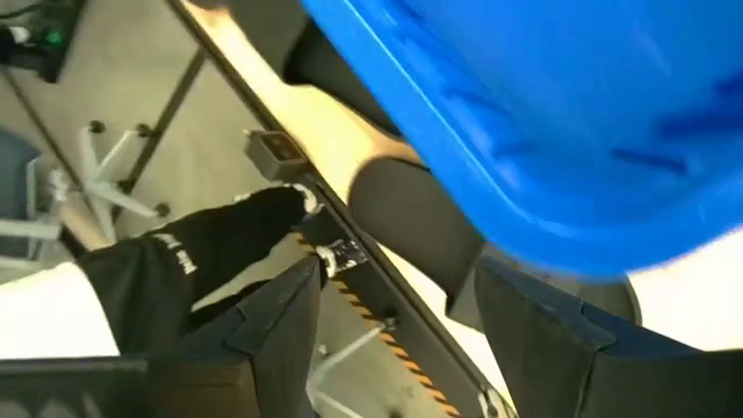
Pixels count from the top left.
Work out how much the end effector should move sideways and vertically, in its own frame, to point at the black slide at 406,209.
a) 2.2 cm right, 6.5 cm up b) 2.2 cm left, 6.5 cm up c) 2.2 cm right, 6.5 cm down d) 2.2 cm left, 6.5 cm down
c

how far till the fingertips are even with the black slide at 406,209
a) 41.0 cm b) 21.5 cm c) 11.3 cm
b

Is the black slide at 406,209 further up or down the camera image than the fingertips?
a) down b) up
b

